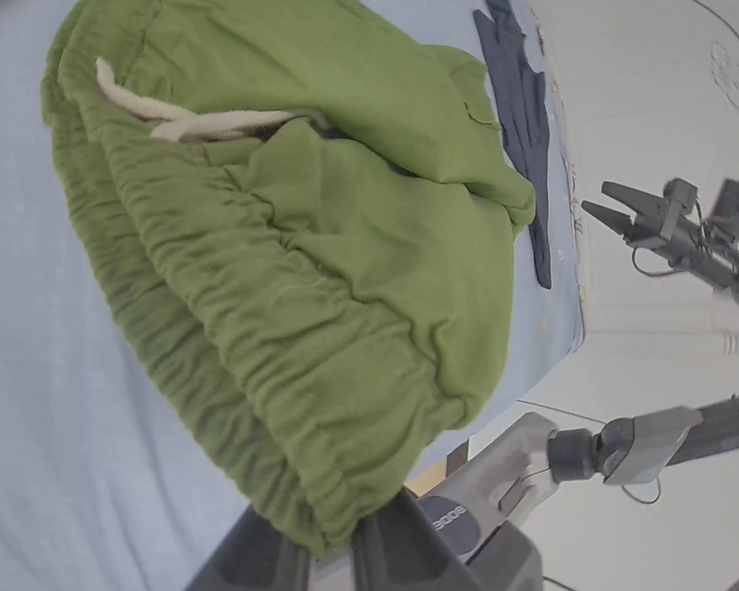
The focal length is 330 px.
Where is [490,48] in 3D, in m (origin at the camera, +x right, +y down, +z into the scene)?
(0.222, -0.425, 0.481)

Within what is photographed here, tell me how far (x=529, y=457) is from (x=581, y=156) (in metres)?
0.85

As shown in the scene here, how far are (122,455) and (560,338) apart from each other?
79.8 cm

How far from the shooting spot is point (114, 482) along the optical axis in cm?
11.3

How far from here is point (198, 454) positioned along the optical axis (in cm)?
14.6

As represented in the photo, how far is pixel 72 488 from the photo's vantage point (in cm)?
9.8

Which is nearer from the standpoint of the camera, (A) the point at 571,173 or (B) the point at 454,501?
(B) the point at 454,501

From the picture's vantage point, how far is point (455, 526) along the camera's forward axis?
0.900 ft

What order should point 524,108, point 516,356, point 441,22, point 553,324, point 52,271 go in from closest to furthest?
point 52,271 → point 441,22 → point 516,356 → point 524,108 → point 553,324

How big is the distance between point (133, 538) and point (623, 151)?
3.860 ft

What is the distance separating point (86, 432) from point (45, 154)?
126mm

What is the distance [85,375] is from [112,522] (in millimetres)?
75

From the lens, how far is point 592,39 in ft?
2.53

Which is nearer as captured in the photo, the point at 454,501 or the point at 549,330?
the point at 454,501

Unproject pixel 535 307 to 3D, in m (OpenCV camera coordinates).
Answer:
(0.291, 0.021, 0.554)

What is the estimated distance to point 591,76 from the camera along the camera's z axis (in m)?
0.81

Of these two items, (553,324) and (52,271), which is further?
(553,324)

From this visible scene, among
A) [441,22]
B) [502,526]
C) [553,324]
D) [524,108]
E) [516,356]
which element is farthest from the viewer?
[553,324]

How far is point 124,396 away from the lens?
0.12 metres

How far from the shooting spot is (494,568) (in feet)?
0.77

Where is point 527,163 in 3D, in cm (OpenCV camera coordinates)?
(27.4, -22.2, 52.1)

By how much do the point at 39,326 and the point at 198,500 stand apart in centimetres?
11.7

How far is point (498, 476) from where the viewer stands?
0.40 m
